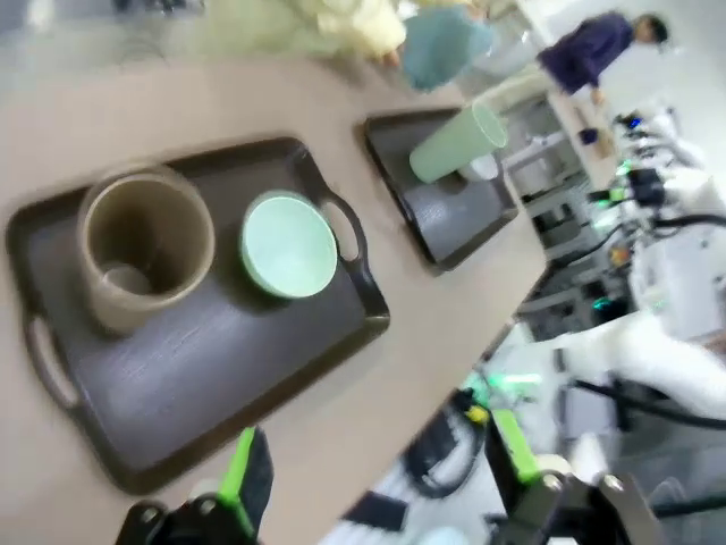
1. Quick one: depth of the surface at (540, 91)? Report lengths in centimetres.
Approximately 230.2 centimetres
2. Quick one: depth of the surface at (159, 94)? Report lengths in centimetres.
Approximately 42.5 centimetres
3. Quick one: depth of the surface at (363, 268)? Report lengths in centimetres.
Approximately 53.9 centimetres
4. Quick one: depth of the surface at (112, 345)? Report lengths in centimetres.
Approximately 33.1 centimetres
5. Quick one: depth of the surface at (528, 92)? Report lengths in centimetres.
Approximately 235.7 centimetres
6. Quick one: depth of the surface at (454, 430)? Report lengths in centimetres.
Approximately 79.6 centimetres
